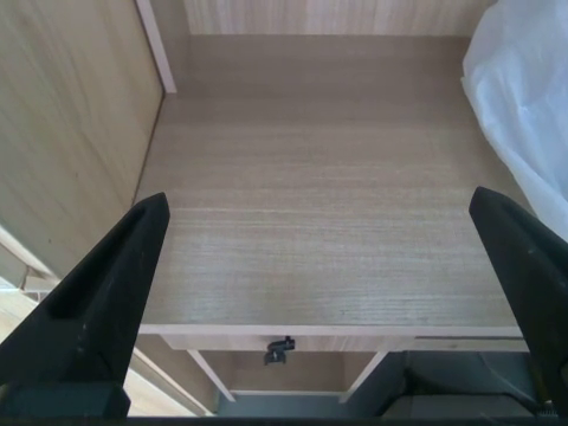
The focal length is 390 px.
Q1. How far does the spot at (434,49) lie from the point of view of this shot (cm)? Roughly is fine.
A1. roughly 59 centimeters

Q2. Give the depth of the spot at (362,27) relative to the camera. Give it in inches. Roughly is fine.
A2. roughly 24 inches

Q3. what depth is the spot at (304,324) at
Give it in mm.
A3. roughly 344 millimeters

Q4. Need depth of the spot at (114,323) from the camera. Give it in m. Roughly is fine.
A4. roughly 0.09 meters

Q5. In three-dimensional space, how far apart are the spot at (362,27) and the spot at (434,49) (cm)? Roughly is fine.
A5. roughly 12 centimeters

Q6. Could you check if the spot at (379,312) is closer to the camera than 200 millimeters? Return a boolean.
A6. false

